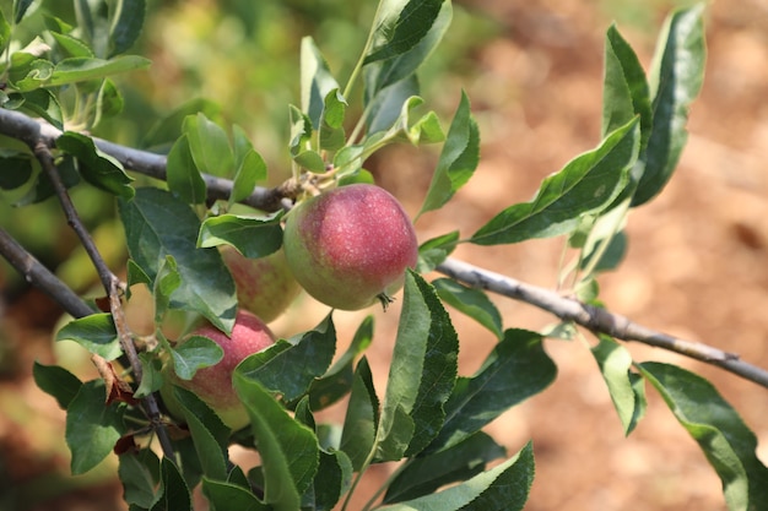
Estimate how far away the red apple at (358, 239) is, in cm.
84.4
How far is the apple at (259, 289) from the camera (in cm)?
90.2
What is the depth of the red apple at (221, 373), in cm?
85.2
